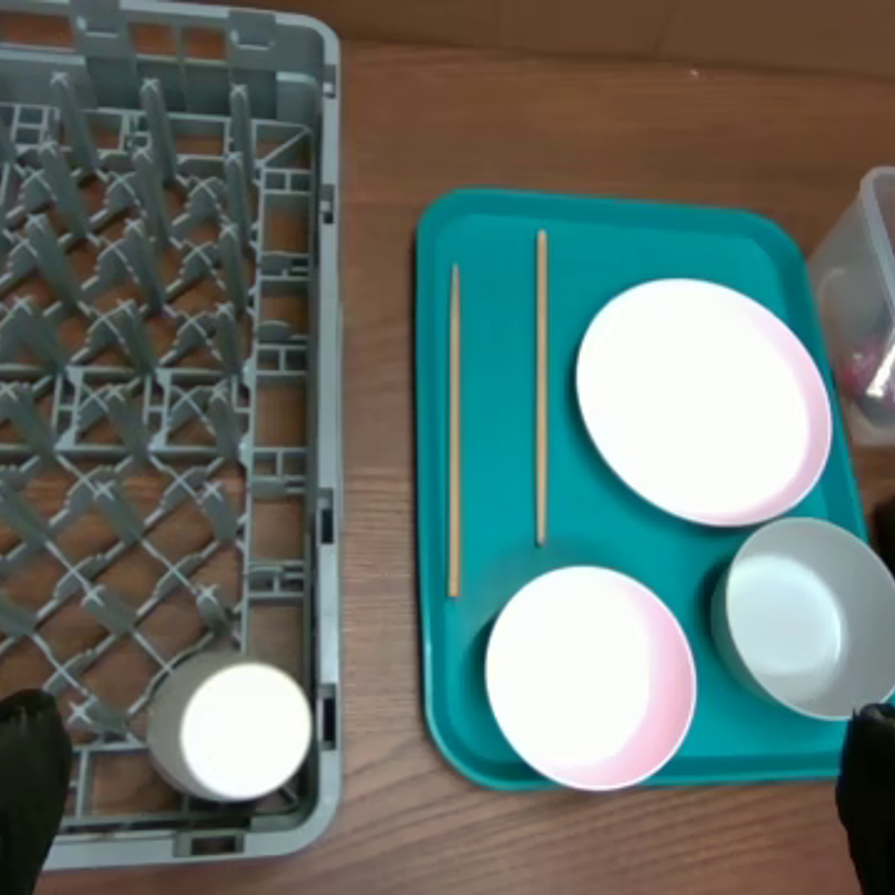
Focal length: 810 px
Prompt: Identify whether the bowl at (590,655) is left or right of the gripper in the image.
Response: right

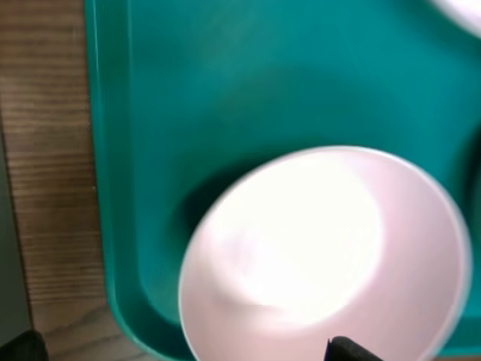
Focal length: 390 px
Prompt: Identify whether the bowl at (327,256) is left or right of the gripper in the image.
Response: right

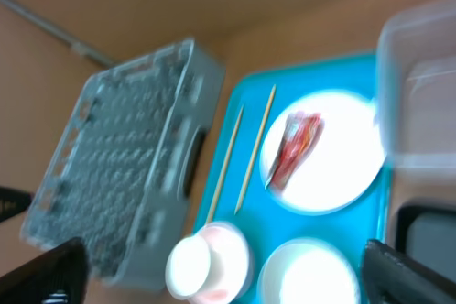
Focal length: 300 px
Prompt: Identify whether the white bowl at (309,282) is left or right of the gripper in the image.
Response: right

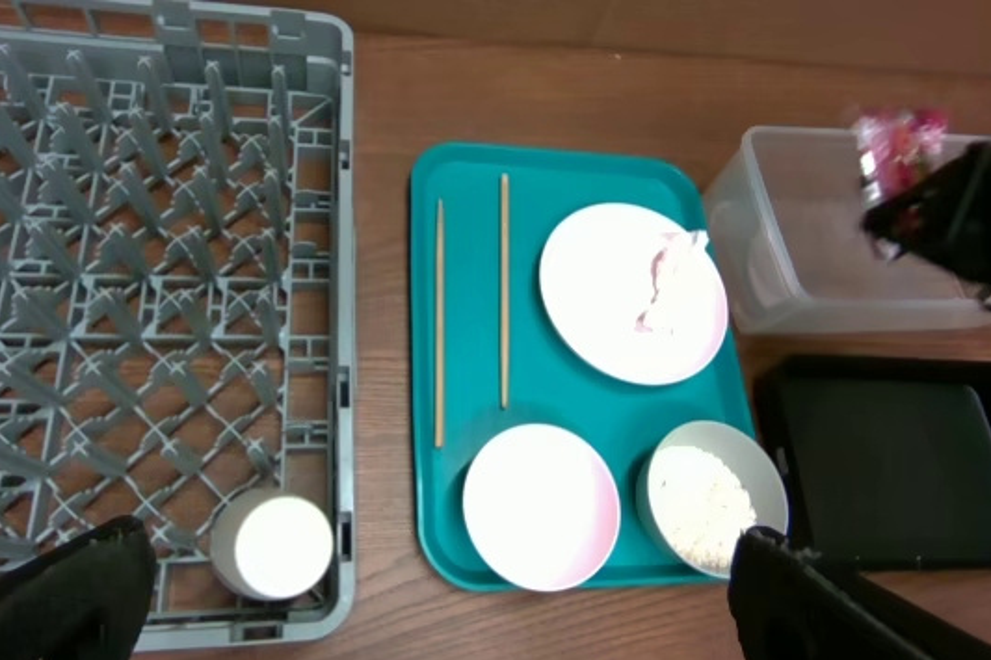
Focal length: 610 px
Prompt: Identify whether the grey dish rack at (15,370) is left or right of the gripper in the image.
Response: left

